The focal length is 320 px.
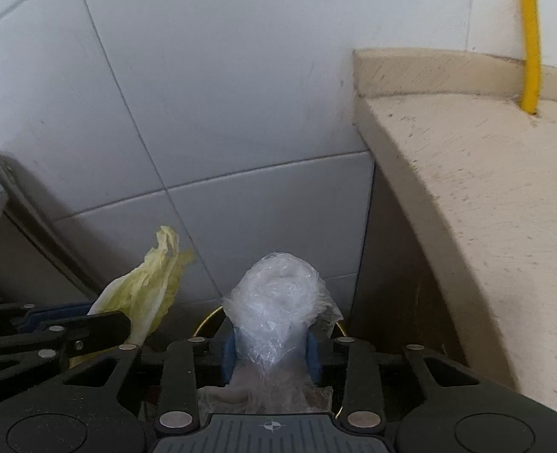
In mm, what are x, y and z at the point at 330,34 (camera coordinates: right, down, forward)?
(43, -159, 227)

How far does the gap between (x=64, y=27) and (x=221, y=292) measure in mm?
427

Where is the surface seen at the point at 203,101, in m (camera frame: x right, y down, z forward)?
(-0.064, -0.110, 0.259)

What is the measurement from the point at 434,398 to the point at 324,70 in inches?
10.26

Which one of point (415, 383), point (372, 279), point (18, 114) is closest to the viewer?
point (415, 383)

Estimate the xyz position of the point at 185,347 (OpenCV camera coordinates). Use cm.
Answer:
(-2.8, 3.6, 8.8)

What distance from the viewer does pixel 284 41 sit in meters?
0.228

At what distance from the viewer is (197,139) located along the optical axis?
0.288 m

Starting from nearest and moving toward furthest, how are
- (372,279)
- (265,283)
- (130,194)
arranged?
(265,283) < (130,194) < (372,279)

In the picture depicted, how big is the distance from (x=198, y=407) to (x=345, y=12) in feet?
0.890

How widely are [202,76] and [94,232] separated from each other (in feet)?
0.783

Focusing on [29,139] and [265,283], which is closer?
[265,283]

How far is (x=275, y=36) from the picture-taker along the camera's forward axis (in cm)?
22.4

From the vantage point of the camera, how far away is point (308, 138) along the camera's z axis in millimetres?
305

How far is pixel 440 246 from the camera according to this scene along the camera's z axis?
6.73 inches

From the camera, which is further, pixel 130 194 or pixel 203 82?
pixel 130 194

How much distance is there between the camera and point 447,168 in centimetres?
19.0

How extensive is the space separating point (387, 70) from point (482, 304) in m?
0.205

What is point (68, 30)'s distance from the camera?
0.178 meters

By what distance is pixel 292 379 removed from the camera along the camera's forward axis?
117 mm

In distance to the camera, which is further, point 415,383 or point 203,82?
point 203,82

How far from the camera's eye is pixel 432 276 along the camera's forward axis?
0.228 meters

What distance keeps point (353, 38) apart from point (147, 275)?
24.0 centimetres
